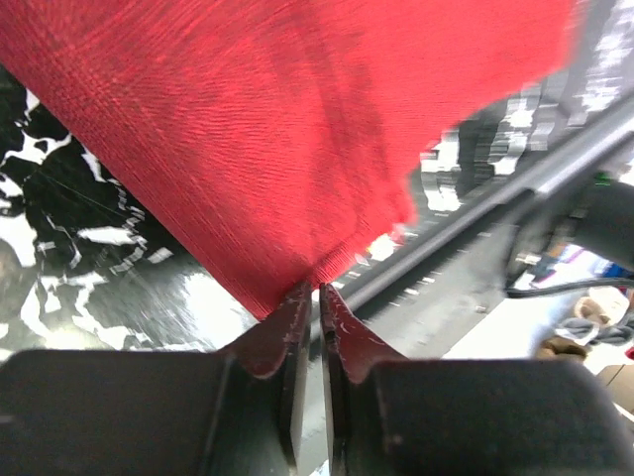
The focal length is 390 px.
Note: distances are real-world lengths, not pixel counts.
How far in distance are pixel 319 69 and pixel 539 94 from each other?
16.4 cm

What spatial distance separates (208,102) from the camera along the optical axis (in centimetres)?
9.8

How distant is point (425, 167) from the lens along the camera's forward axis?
18.2 cm

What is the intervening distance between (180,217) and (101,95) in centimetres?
3.7

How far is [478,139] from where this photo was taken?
19.9 cm

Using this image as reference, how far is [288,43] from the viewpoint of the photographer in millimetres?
104

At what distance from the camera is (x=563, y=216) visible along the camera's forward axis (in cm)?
31.6

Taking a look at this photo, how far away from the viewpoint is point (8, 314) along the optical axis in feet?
0.324

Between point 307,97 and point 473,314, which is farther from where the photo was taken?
point 473,314

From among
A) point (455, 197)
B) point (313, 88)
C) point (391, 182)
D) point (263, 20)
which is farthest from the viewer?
point (455, 197)

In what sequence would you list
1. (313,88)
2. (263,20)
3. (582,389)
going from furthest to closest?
1. (313,88)
2. (263,20)
3. (582,389)

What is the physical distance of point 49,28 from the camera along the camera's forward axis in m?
0.072

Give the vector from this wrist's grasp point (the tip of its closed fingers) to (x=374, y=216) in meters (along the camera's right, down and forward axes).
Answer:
(0.026, -0.030, 0.018)

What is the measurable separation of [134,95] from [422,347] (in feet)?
0.836

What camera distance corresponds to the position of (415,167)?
174 millimetres

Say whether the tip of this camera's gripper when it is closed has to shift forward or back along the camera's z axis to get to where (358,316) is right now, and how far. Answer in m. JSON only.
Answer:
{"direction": "forward", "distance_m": 0.070}

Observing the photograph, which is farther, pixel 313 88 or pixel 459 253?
pixel 459 253

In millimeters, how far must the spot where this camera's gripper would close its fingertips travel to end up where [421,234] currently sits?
93

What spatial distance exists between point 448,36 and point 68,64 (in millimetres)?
122

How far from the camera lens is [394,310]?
0.761ft

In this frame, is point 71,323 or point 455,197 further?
point 455,197

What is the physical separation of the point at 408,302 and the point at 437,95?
0.129m

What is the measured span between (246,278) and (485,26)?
133 millimetres

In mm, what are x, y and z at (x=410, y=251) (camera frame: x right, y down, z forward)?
(53, 6, 223)

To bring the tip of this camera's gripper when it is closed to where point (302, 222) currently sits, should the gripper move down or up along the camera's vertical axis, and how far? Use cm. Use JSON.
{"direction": "up", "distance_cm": 2.6}

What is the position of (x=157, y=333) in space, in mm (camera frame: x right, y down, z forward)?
(-55, 32, 132)

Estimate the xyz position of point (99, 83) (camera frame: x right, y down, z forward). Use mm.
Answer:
(-47, -34, 81)
